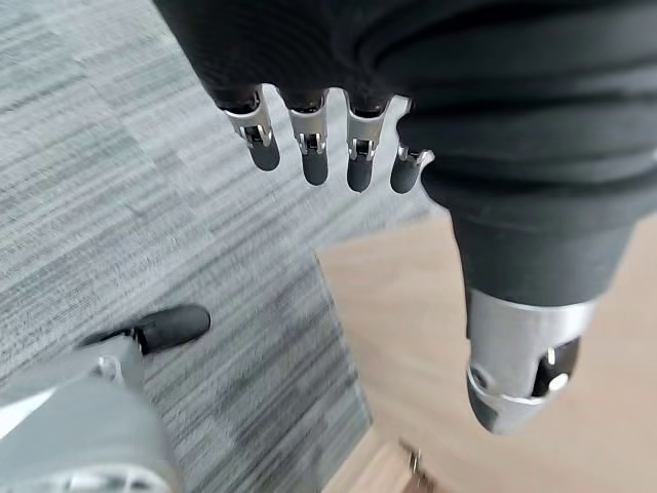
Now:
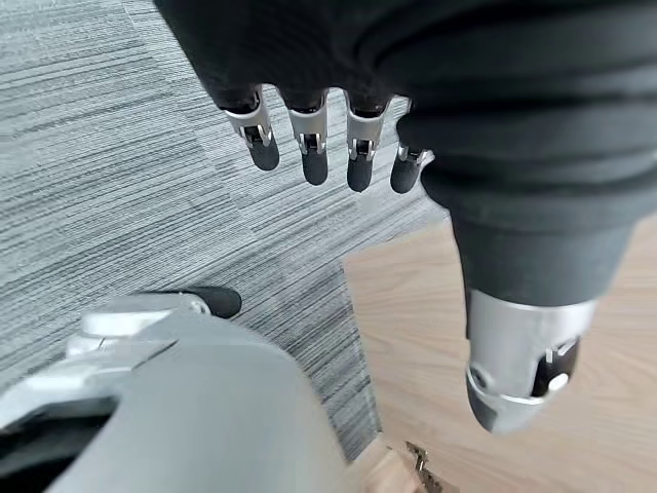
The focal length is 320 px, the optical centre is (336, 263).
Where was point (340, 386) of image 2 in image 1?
[328, 385]
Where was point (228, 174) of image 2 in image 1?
[171, 167]
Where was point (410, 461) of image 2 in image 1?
[403, 458]
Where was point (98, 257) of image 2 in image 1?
[33, 289]
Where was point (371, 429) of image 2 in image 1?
[363, 423]
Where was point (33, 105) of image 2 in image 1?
out of view
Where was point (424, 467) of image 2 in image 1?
[418, 466]
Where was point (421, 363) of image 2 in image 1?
[409, 368]
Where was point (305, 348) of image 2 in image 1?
[287, 351]
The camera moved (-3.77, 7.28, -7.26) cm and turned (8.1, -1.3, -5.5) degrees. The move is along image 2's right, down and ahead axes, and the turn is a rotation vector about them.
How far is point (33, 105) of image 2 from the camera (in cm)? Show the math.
Match in image 1: out of view, so can't triangulate
Depth: about 52.6 cm
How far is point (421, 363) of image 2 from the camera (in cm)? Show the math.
Match in image 1: (409, 368)
Lens distortion: small
Corrected for the turn = (409, 368) rotated by (-8.1, 1.3, 5.5) degrees = (408, 429)
Disparity in y = 429 - 363 = 66 px
Pixels from centre = 429 - 263 = 166 px
Depth = (focal length * move down - pixels from centre * move ahead) / disparity = (320 * 7.28 - 166 * (-7.26)) / 66 = (2329.6 - (-1205.16)) / 66 = 3534.76 / 66 = 53.6 cm
